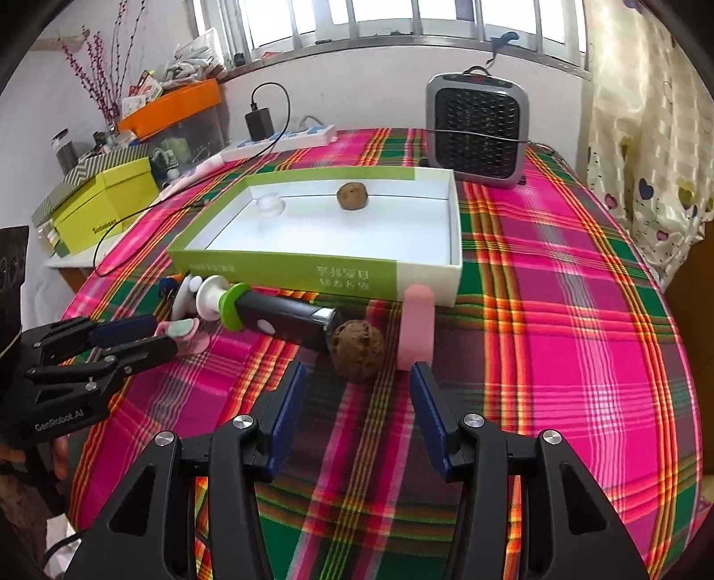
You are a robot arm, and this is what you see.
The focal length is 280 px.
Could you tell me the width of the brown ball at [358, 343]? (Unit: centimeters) About 2.8 centimeters.
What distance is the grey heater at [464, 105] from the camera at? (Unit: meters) About 0.216 meters.
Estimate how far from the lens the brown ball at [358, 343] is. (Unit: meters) About 0.134 meters.
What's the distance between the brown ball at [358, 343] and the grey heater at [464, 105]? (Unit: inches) About 10.3 inches.
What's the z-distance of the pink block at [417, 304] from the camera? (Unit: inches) About 5.8 inches.
